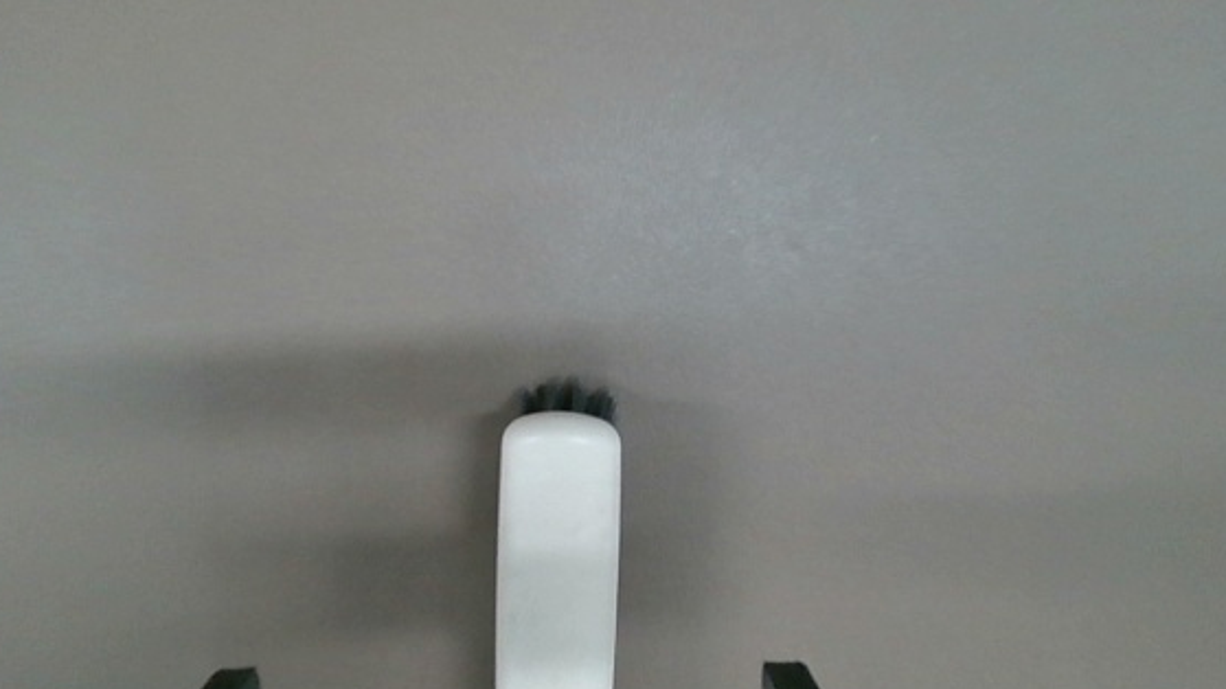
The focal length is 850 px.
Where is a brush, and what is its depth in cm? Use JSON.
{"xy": [560, 453], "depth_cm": 26.6}
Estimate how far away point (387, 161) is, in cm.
30.6
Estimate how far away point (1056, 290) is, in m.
0.308
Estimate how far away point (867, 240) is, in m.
0.308
